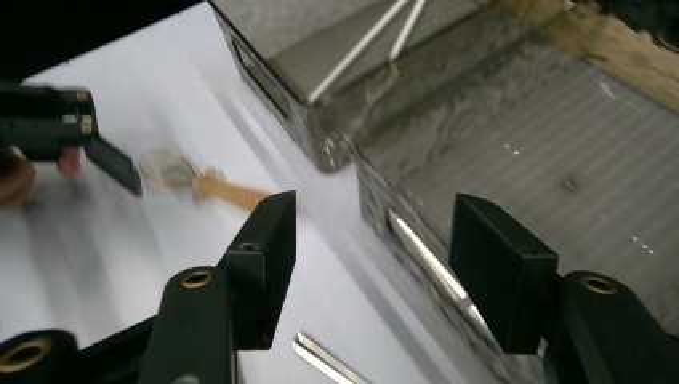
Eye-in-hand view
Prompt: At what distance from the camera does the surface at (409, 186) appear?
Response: 9.9 inches

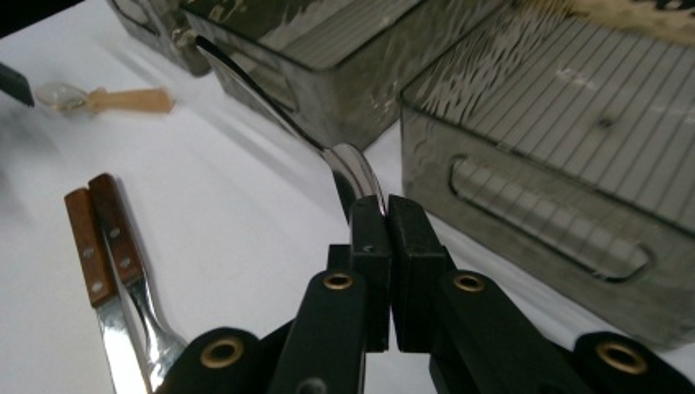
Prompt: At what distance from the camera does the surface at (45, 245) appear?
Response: 9.4 inches

